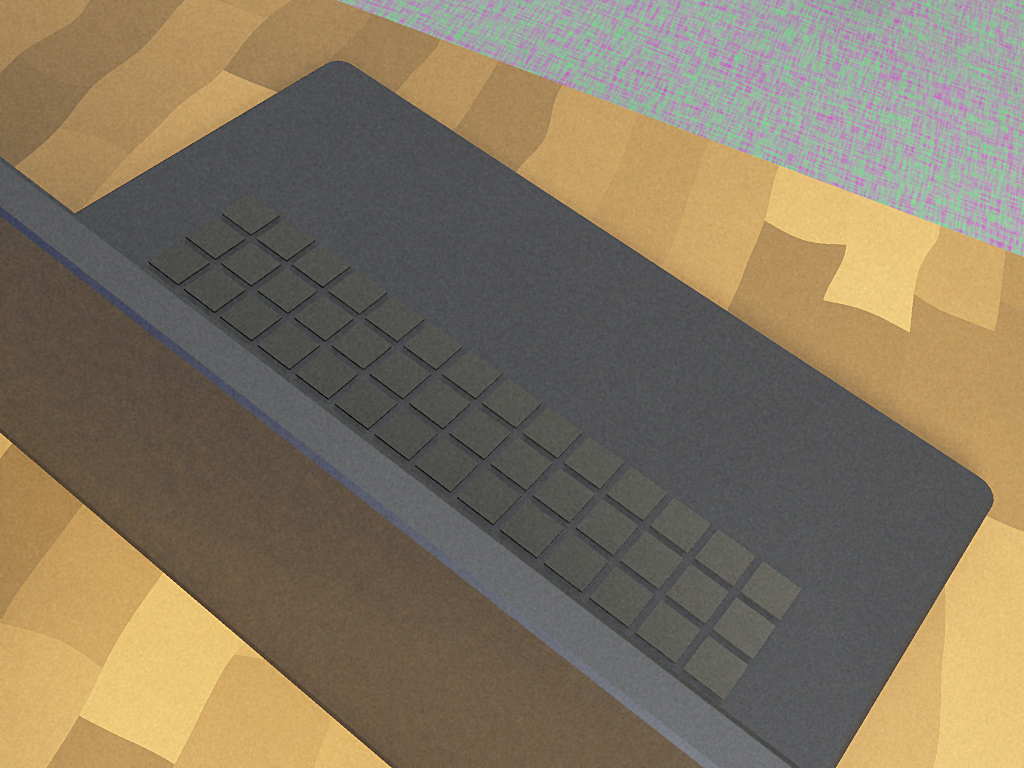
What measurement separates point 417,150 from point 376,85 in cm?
4.5

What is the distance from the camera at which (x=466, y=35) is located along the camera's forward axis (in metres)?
1.70

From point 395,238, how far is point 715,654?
0.21 metres

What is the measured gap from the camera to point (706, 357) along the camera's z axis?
0.48 m

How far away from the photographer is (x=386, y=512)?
0.564 ft

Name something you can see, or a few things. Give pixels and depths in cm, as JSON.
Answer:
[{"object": "laptop", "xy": [500, 411], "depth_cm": 44.1}]

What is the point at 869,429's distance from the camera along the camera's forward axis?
46.8cm

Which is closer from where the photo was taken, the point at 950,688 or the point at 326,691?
the point at 326,691

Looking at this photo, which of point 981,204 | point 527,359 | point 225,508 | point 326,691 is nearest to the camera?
point 225,508

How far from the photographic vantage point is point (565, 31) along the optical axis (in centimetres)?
174.4

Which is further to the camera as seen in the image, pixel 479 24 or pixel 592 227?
pixel 479 24

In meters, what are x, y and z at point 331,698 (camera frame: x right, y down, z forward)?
(-0.052, 0.091, 0.347)

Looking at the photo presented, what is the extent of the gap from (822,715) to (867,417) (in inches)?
5.16

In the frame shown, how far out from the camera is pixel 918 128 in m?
1.75

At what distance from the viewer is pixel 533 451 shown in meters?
0.43

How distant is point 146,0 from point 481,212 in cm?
20.6

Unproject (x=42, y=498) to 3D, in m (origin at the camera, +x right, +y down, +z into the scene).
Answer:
(-0.157, 0.038, 0.402)

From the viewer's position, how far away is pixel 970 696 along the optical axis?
0.42 m
